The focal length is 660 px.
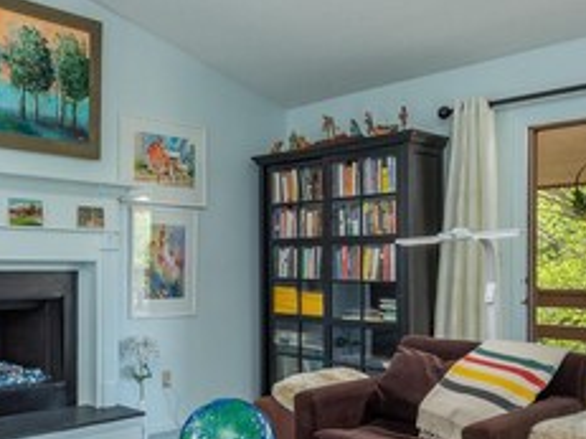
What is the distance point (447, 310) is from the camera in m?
4.20

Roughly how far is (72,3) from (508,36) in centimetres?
251

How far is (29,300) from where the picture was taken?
3.69 meters

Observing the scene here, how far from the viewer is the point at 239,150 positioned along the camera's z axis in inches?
195

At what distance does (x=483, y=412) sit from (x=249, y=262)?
8.34 ft

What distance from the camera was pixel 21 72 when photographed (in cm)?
359

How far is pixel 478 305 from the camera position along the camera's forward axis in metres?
4.16

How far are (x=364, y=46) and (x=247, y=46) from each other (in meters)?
0.73

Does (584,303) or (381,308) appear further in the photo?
(584,303)

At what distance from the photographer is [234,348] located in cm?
479

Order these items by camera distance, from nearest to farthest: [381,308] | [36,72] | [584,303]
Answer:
1. [36,72]
2. [381,308]
3. [584,303]

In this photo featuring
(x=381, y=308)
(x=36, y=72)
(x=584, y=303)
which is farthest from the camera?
(x=584, y=303)

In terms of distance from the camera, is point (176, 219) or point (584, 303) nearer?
point (176, 219)

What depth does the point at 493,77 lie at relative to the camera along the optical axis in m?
4.38

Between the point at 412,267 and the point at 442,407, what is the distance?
1.50 metres

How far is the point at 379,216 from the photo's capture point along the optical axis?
4419 millimetres

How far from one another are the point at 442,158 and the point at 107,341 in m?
2.42

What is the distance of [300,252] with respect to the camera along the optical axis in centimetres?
480

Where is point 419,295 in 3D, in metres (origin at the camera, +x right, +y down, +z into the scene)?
(0.74, 0.49, 4.28)

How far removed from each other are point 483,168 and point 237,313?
190 centimetres

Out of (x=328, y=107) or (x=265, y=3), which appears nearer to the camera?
(x=265, y=3)

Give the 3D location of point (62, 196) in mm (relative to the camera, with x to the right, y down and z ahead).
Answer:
(-1366, -128, 3728)

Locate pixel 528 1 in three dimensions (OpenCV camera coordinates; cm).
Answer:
(113, -107, 369)
